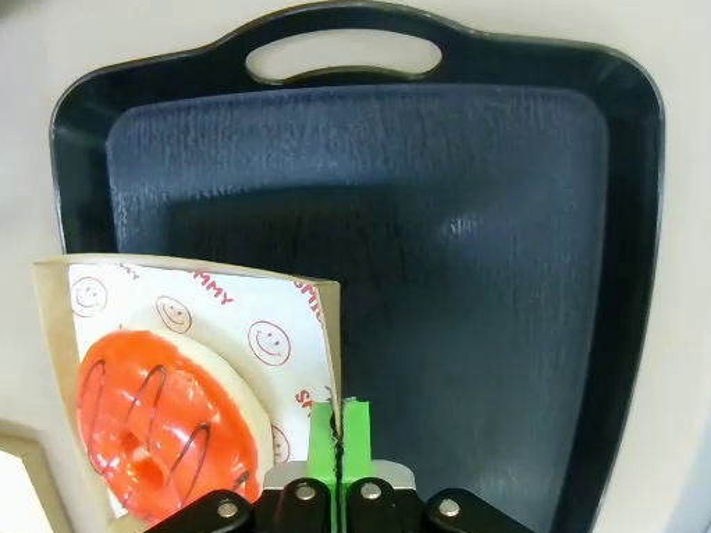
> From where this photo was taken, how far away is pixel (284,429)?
16.5 centimeters
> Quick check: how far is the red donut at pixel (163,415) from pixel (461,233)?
15.4 centimeters
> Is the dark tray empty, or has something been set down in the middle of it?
The middle of the dark tray is empty.
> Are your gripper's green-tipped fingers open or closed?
Closed, or nearly so
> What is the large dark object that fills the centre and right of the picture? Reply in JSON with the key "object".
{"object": "tray"}
